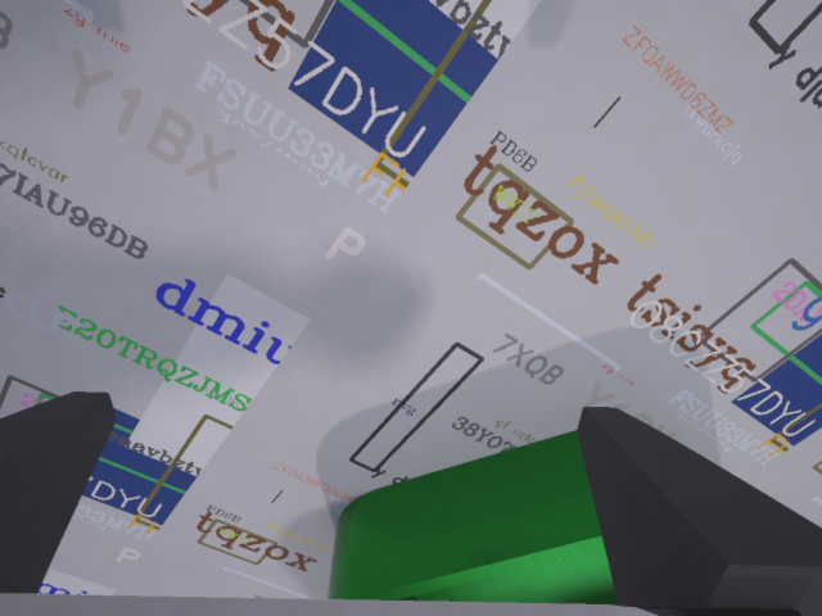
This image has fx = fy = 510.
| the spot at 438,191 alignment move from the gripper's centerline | right: 23 mm, then up: 30 mm |
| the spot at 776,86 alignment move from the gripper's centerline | right: 121 mm, then up: 61 mm |
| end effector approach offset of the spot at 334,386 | 72 mm |
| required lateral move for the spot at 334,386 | left |
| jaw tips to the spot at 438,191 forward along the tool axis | 71 mm |
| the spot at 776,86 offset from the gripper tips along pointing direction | 71 mm |
